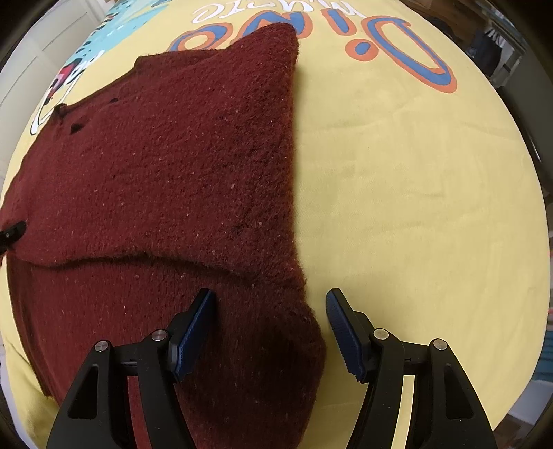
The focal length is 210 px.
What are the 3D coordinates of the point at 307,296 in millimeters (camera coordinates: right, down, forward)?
(18, 32, 110)

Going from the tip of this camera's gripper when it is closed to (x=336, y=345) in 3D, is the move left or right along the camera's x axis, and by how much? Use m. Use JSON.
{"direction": "right", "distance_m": 0.035}

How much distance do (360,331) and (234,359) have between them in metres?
0.07

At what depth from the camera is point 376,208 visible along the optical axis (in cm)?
11.3

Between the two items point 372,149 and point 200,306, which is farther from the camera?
point 372,149

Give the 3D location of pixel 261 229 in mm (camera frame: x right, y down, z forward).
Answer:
(-6, -4, 106)

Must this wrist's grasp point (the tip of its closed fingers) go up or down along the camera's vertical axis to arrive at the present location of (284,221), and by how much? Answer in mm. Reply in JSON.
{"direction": "up", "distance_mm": 44}

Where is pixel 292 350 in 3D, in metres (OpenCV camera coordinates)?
(0.011, 0.059, 0.100)

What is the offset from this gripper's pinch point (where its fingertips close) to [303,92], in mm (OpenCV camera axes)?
(22, -142, 0)

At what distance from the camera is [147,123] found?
4.83 inches

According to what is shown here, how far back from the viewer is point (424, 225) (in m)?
0.11

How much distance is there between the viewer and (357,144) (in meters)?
0.12

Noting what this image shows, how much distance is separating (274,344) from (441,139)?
7.36 inches

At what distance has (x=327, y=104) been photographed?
0.414 ft

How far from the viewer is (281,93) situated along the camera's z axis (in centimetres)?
11.5

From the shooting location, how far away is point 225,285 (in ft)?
0.35

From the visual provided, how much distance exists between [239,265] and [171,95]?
138 millimetres

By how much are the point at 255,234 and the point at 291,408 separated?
0.10 metres

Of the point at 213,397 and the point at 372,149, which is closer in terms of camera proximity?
the point at 213,397

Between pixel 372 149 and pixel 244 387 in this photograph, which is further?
pixel 372 149

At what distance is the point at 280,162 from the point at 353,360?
0.10m

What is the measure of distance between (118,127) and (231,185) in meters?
0.12

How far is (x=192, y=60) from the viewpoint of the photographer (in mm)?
129

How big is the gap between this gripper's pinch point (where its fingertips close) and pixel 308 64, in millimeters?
183

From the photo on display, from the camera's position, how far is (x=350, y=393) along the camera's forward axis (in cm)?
9.7
